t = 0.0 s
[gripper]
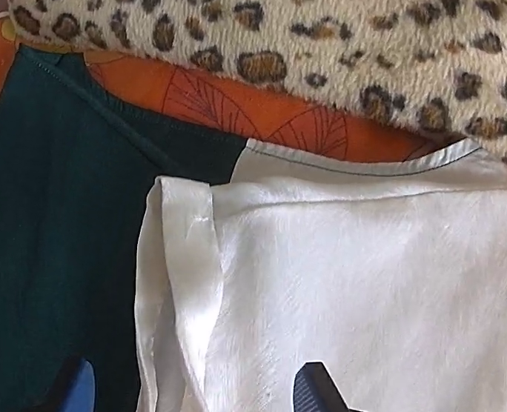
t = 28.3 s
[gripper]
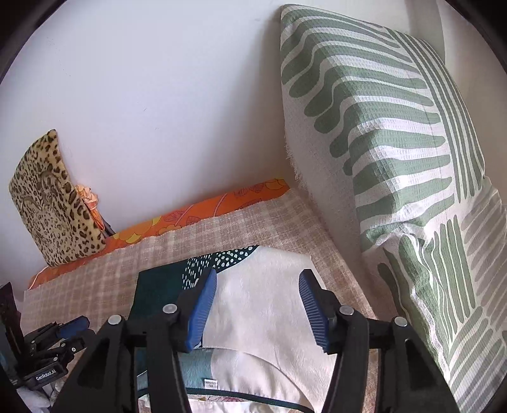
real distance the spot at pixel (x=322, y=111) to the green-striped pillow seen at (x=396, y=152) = 0.151 meters
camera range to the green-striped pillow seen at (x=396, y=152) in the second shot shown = 0.229 meters
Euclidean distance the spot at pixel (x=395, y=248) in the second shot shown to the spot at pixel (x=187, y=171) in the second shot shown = 0.468 meters
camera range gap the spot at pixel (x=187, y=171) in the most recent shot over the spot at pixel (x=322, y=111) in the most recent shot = 0.160 meters
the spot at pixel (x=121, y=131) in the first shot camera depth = 0.216 meters
